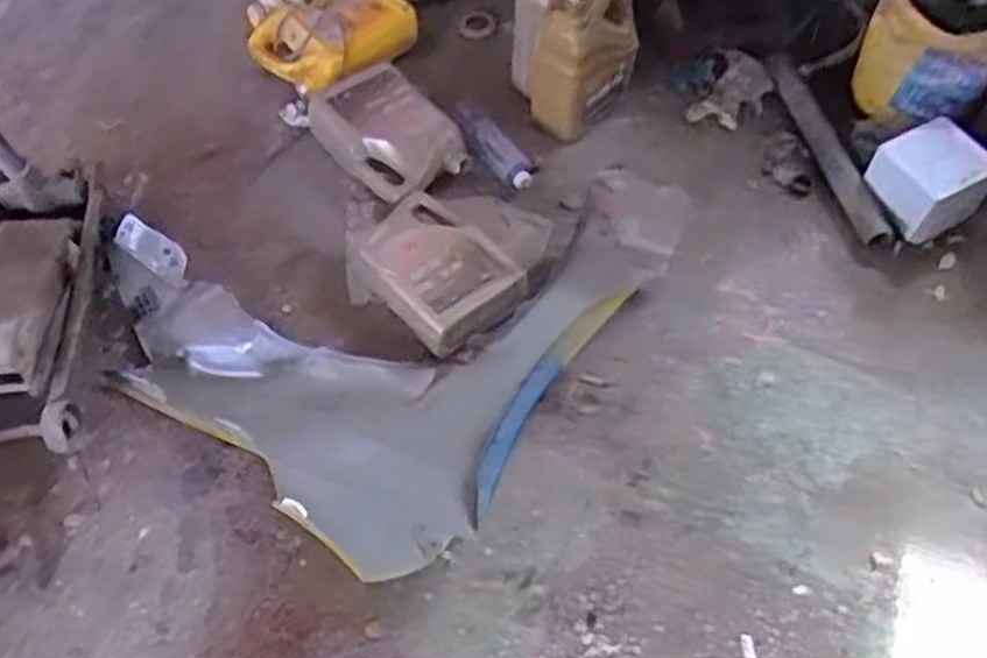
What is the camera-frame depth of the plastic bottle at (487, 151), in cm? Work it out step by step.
Edge pixels: (455, 106), (529, 185)
True size across the line of sight ≈ 21.8 cm
Size in the image = √((529 - 455)² + (185 - 106)²) = 108 px
Focal length ≈ 930 px
Distance = focal length · true size / size in the image = 930 · 21.8 / 108 = 187.7 cm
